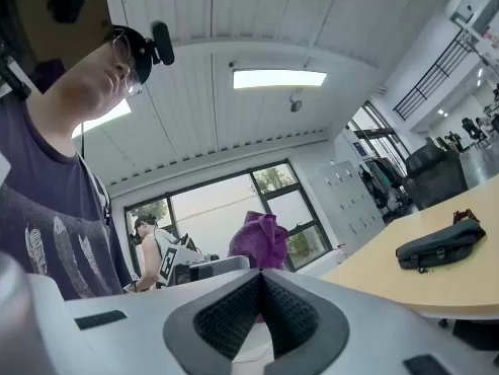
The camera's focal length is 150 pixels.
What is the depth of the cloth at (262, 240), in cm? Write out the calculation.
Actual size ≈ 6.8 cm
Edge pixels: (234, 236), (286, 244)
Size in pixels = √((286 − 234)² + (244 − 236)²) = 53 px
Depth = focal length × actual size ÷ size in pixels = 150 × 6.8 ÷ 53 = 19.2 cm
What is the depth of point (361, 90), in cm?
236.2
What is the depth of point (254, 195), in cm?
302.1
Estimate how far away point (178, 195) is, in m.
2.738
